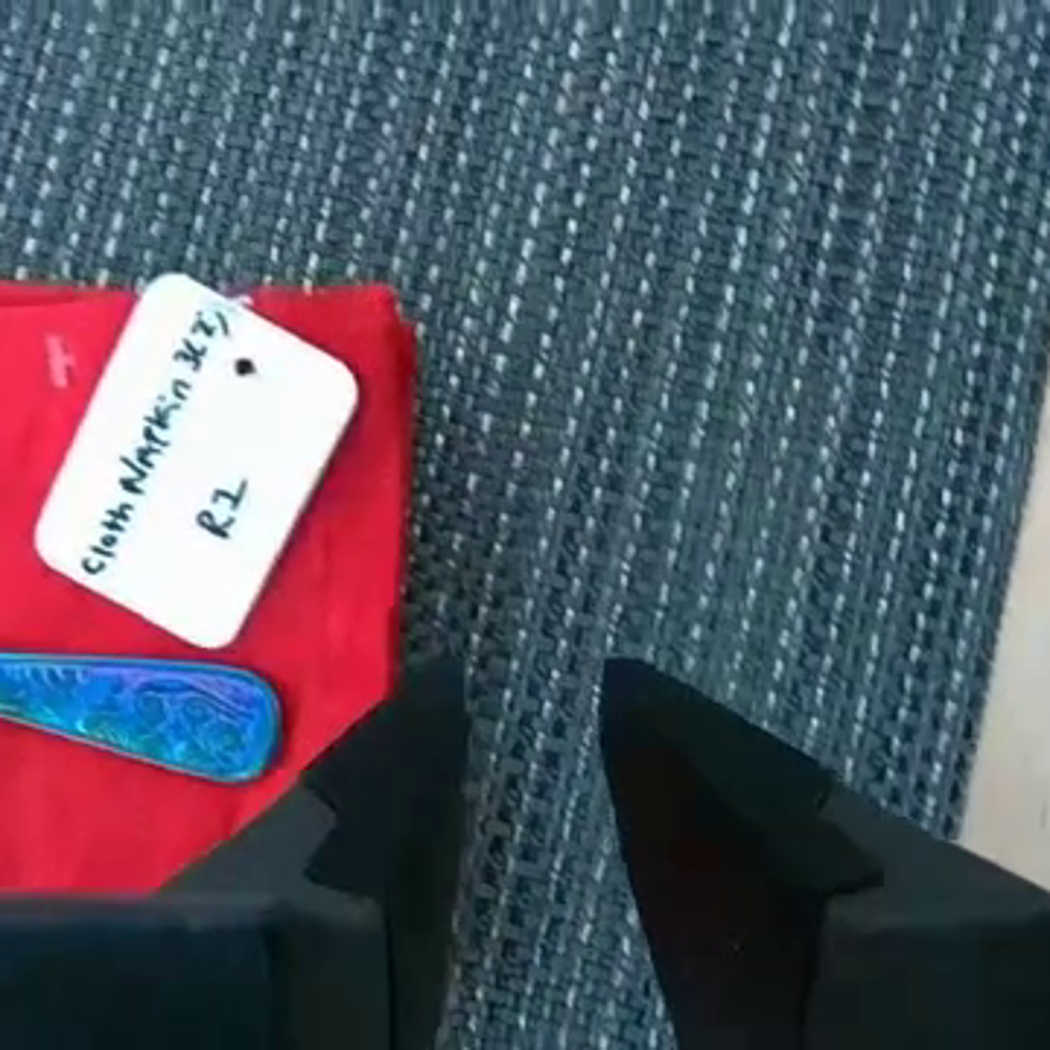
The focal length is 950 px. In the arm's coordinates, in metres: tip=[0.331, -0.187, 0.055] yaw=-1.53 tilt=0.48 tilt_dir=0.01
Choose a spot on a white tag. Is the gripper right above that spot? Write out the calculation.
White tag: at (199, 462)
Where the gripper would land: (505, 689)
Offset right in the picture ≈ -0.048 m
Offset up in the picture ≈ 0.035 m
Picture right, in the arm's axes = (cos(yaw), sin(yaw)) = (cos(-1.53), sin(-1.53)) = (0.041, -0.999)
Picture up, in the arm's axes = (-sin(yaw), cos(yaw)) = (0.999, 0.041)
Move = offset right · picture right + offset up · picture up = -0.048 · (0.041, -0.999) + 0.035 · (0.999, 0.041) = (0.033, 0.049) m
Goal = tip + move = (0.331, -0.187) + (0.033, 0.049) = (0.364, -0.138) m
Distance to move = √(0.033² + 0.049²) = 0.059 m
Lined up (within 0.02 m)? 0.059 ≥ 0.02, so no
